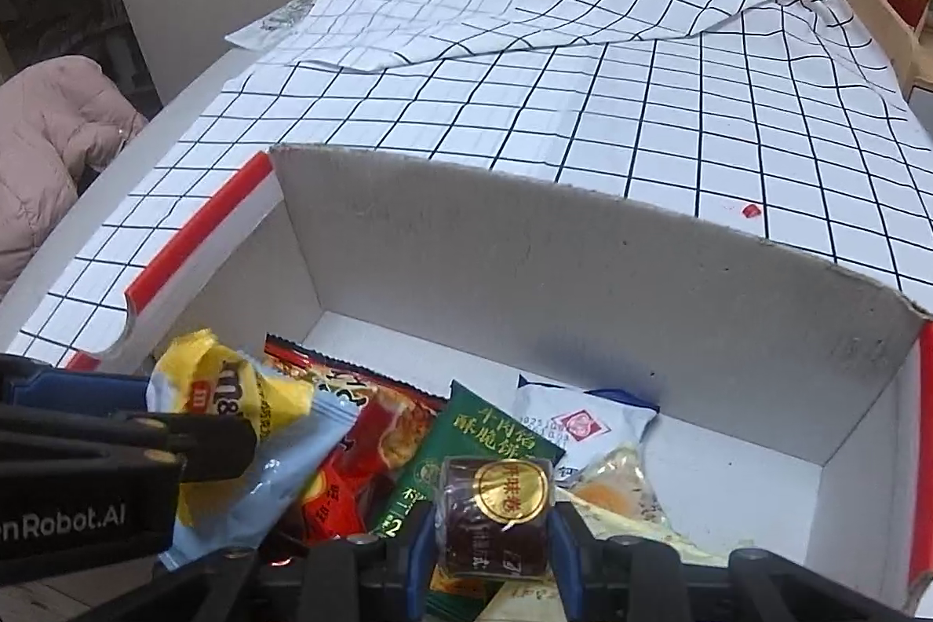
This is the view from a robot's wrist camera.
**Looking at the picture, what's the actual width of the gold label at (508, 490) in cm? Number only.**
1.8

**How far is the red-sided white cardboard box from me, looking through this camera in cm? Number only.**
21.6

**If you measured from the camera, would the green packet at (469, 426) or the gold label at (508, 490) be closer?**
gold label

